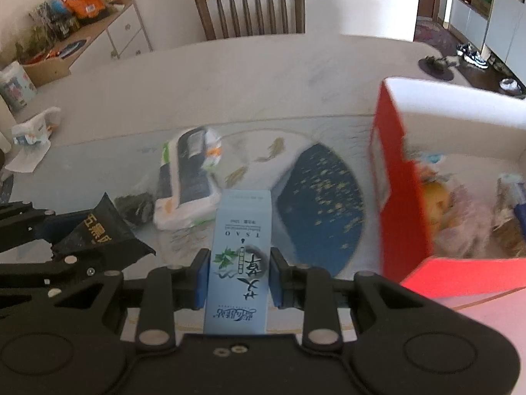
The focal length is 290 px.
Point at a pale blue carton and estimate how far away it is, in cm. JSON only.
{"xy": [236, 304], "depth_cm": 11.2}
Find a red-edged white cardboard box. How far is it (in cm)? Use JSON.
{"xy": [472, 116], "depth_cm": 26.8}
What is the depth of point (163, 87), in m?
0.52
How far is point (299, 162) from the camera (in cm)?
36.0
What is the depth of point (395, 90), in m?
0.28
